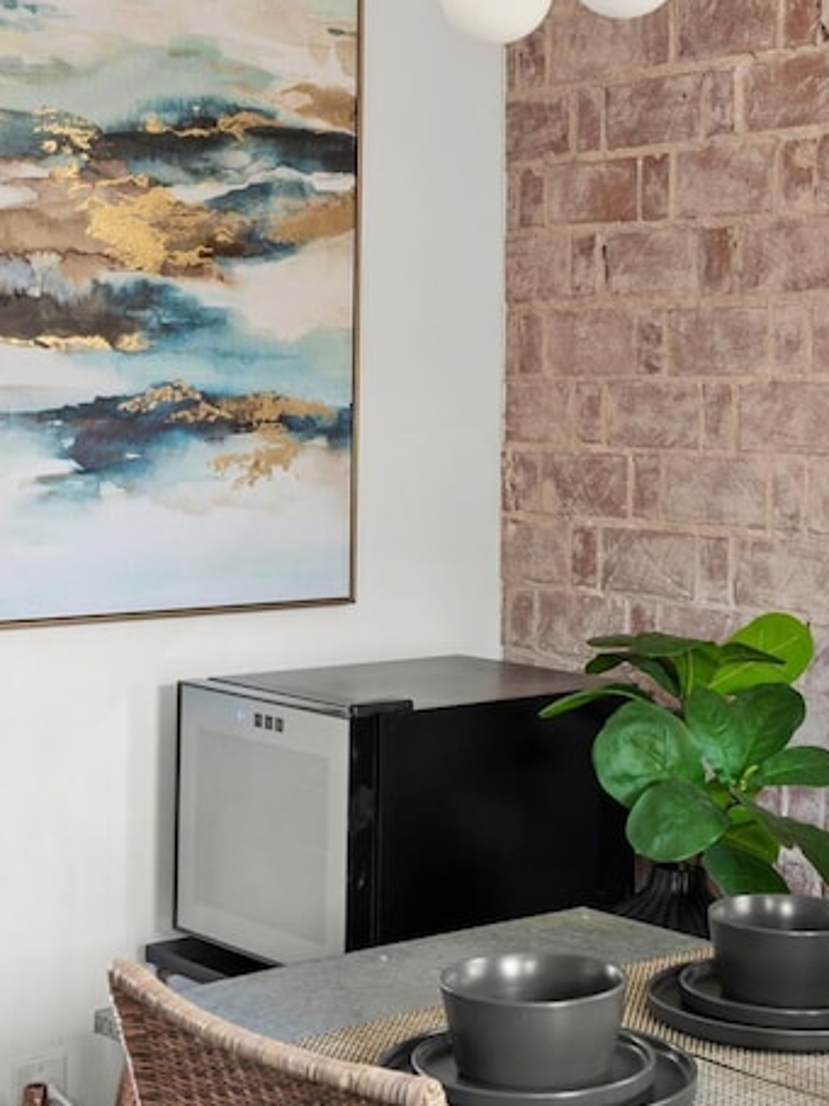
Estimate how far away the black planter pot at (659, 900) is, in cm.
293.4
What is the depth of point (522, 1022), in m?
1.700
